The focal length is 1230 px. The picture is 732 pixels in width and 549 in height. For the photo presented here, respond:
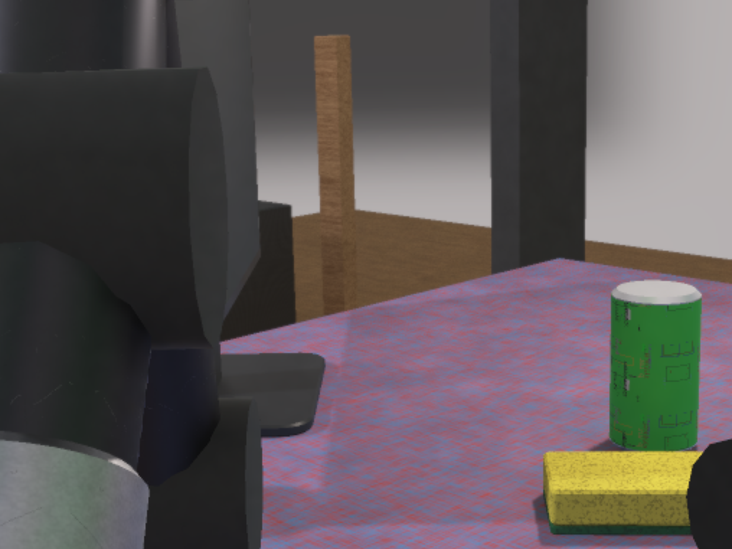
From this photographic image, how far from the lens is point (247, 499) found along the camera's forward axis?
0.50 meters

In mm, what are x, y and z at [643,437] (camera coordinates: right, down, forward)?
(206, 121, 909)

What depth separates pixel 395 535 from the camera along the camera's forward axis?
78.8cm

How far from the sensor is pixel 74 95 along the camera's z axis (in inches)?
11.66

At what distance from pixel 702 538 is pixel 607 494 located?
33.6 centimetres

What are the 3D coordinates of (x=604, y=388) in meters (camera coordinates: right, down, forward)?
(0.211, 0.101, 1.083)

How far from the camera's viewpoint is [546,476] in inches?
31.87

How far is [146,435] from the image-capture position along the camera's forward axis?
48.1cm

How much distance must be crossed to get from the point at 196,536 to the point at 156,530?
0.02 meters

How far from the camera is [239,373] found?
3.682 feet

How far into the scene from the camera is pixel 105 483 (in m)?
0.27

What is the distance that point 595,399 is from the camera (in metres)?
1.05

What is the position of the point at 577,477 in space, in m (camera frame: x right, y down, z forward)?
(0.137, 0.132, 0.796)

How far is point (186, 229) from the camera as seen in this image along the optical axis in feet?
0.93
